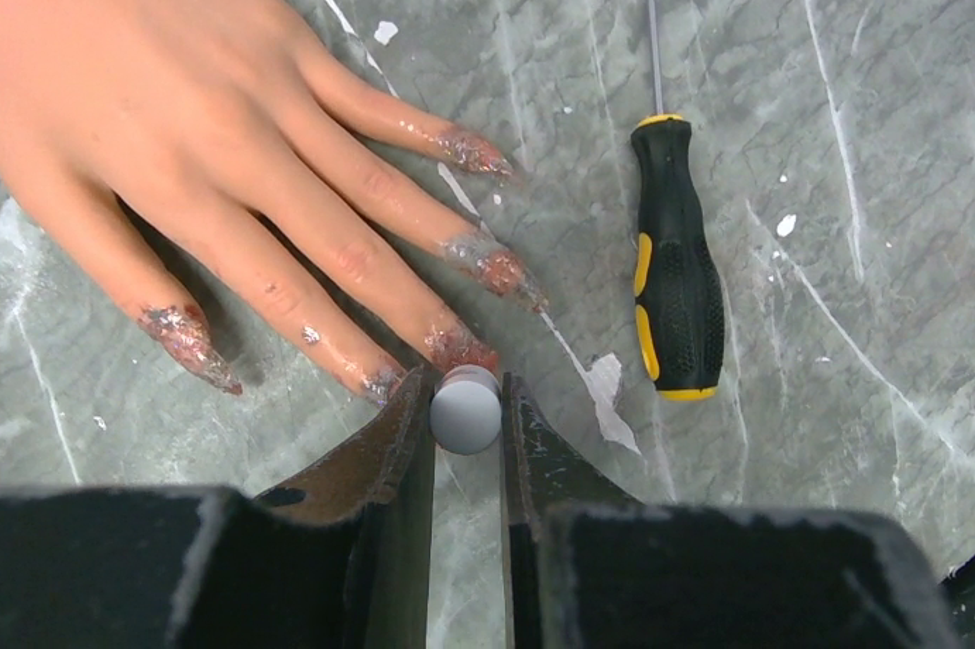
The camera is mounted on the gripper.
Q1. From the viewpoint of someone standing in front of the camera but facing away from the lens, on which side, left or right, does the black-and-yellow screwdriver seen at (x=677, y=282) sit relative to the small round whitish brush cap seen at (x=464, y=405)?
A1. right

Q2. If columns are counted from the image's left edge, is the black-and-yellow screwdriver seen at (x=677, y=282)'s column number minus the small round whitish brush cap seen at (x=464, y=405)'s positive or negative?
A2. positive

